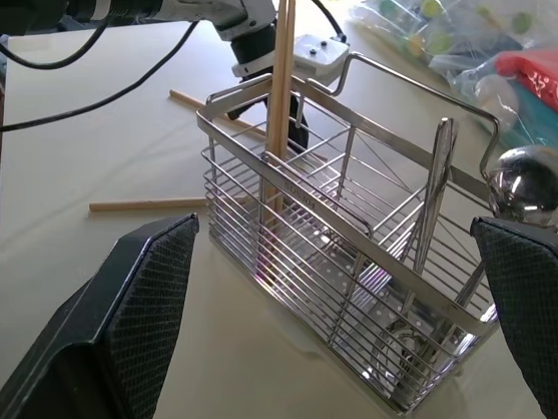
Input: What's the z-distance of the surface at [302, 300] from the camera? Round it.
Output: about 0.31 m
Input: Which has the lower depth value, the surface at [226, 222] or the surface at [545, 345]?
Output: the surface at [545, 345]
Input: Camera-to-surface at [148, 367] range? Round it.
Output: about 0.07 m
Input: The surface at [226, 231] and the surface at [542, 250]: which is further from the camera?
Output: the surface at [226, 231]
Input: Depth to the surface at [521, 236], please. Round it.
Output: about 0.08 m
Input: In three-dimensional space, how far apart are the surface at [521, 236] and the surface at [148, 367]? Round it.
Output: about 0.08 m
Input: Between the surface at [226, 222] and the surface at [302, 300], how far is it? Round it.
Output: about 0.09 m
